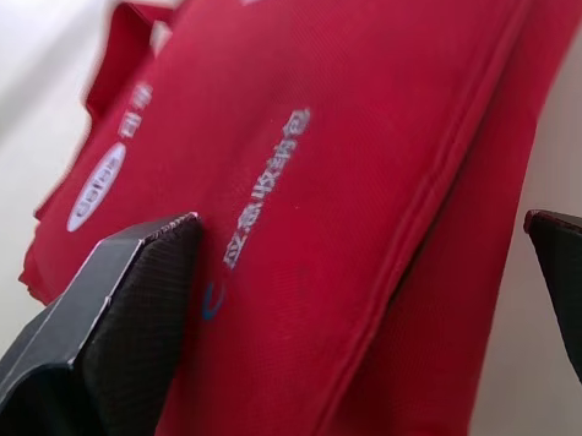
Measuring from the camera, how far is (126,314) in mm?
68

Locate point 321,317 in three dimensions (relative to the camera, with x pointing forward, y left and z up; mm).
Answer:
(78, -5, -16)

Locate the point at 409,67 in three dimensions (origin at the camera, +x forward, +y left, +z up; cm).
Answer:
(9.4, -2.4, 3.0)

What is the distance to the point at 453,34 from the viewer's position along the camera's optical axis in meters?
0.092

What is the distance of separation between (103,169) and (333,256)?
95mm

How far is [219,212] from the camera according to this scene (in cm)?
10.6

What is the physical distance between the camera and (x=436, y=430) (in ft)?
0.250

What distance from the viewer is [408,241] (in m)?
0.079

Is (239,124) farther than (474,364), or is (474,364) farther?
(239,124)

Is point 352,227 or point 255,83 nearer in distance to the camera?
point 352,227

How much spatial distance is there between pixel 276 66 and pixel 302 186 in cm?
4.0

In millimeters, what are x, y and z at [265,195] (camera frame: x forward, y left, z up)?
(100, 5, 5)

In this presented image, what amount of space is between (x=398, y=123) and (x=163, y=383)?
62 millimetres

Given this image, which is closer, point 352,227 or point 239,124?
point 352,227

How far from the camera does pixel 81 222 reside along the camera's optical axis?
14.0 centimetres

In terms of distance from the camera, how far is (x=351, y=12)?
0.112 m

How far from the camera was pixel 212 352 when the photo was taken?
87 mm

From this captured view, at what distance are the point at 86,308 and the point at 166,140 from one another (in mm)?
79

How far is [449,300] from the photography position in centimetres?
8.2

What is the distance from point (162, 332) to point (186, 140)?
63 millimetres

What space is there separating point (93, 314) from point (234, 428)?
0.031 m
